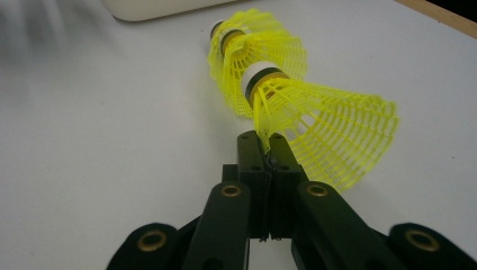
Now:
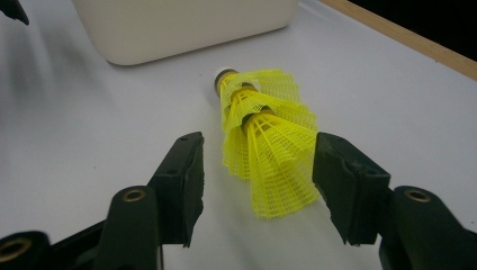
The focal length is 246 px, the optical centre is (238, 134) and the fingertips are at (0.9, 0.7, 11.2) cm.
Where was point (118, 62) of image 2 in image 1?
[125, 18]
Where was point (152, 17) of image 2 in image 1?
out of view
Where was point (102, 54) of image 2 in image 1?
[110, 10]
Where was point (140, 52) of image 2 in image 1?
[145, 7]
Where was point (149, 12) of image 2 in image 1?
out of view
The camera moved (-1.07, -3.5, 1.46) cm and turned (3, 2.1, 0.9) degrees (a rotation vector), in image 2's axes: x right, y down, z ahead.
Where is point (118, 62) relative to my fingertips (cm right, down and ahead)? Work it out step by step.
Same point in image 1: (125, 18)
Lens distortion: small
With the camera's turn undone = (125, 18) rotated by (-3, -2.1, -0.9) degrees = (115, 33)
Disparity in y = 33 - 62 = -29 px
Pixels from centre = 33 - 134 = -101 px
Depth = (focal length × move down - pixels from centre × move ahead) / disparity = (246 × (-3.5) - (-101) × 1.46) / (-29) = (-861 - (-147.46)) / (-29) = -713.54 / (-29) = 24.6 cm
Right of the camera = (x - centre x) × depth / focal length = (118 - 238) × 24.6 / 246 = -12.0 cm
Down from the camera = (y - centre y) × depth / focal length = (62 - 134) × 24.6 / 246 = -7.2 cm
From the fingertips = (right, down, depth) - fingertips = (-12.0, -7.2, 24.6) - (0.9, 0.7, 11.2) = (-12.9, -7.9, 13.4) cm
If I closed now, would that point be between the fingertips? no
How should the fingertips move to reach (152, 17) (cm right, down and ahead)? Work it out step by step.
Same point in image 1: out of view, so can't triangulate
Estimated depth ≈ 21.8 cm
Right of the camera ≈ -7.7 cm
Down from the camera ≈ -10.5 cm
From the fingertips = (right, down, depth) - fingertips = (-7.7, -10.5, 21.8) - (0.9, 0.7, 11.2) = (-8.6, -11.2, 10.6) cm
If I closed now, would that point be between the fingertips? no
